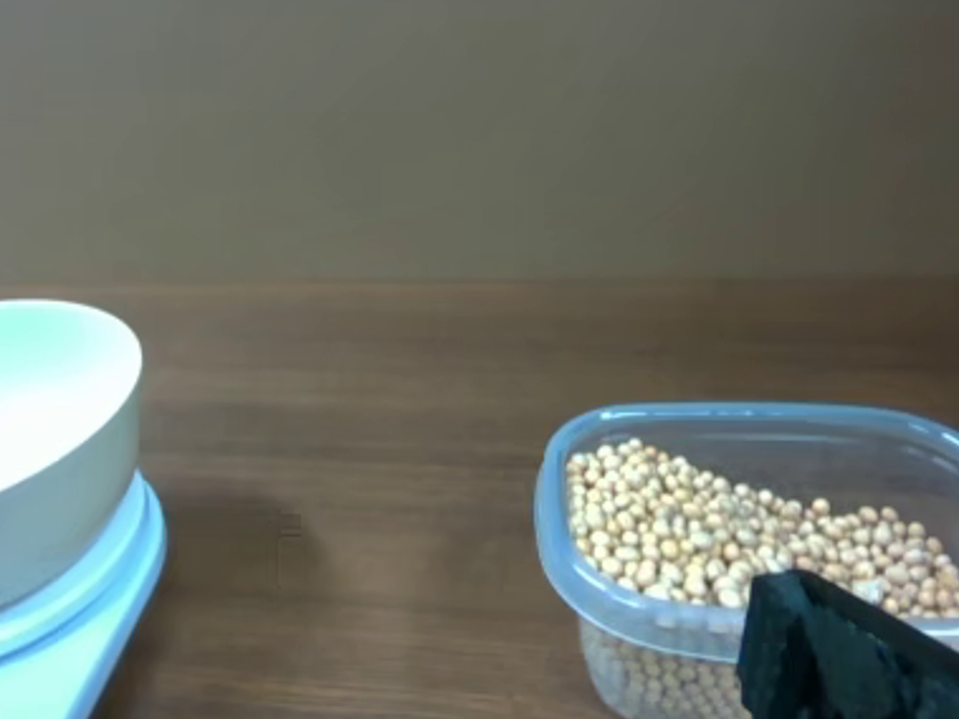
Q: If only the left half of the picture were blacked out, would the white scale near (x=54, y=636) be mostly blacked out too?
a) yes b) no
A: a)
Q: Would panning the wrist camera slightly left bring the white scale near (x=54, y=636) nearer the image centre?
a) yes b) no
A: a)
